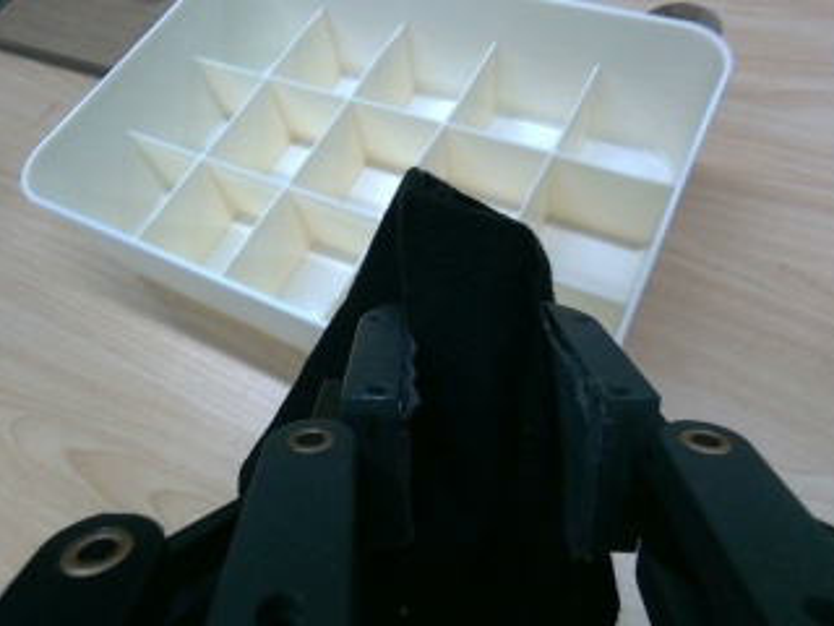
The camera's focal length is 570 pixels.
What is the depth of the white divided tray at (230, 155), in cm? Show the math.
True span ≈ 33.9 cm
Opposite edges: (24, 174), (686, 174)
Span in pixels = 686 − 24 = 662 px
Distance from the camera = focal length × true span ÷ span in pixels = 570 × 33.9 ÷ 662 = 29.2 cm
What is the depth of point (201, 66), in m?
0.34
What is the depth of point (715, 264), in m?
0.28
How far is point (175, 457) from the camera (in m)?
0.28
